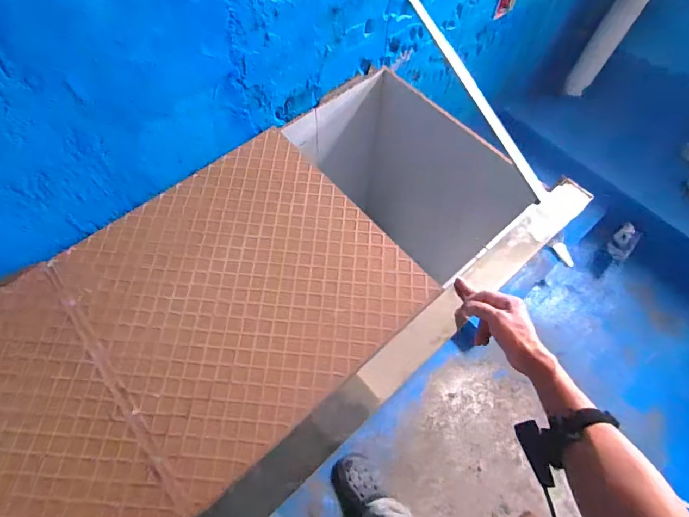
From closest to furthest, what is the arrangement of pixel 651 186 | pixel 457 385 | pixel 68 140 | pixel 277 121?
pixel 68 140 → pixel 277 121 → pixel 457 385 → pixel 651 186

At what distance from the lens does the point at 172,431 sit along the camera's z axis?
60.1 cm

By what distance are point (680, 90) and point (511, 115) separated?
28.17 inches

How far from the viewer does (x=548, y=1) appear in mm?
1397

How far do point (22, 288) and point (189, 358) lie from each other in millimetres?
329

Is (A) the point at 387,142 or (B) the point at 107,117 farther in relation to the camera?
(A) the point at 387,142

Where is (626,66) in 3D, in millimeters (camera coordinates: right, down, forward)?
(1327, -904, 1803)

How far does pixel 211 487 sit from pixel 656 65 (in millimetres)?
2325

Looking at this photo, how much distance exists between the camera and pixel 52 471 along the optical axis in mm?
582

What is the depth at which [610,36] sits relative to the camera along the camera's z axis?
1626mm

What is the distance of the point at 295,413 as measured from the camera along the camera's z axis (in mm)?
614

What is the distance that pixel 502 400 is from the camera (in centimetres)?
147.2

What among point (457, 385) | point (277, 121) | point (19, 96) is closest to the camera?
point (19, 96)

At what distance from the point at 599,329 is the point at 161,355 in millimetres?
1570

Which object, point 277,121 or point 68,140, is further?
point 277,121

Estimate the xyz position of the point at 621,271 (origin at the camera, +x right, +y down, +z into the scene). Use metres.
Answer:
(1.170, 0.051, 1.685)

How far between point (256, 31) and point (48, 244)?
52.5 cm

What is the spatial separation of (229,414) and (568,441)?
45.4 cm

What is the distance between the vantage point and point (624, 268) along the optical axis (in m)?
1.684

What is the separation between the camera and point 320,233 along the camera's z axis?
2.438 ft

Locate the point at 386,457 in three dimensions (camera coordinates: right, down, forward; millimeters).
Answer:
(137, 636, 1332)

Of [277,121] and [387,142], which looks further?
[387,142]

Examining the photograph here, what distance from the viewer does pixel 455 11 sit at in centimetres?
101.7
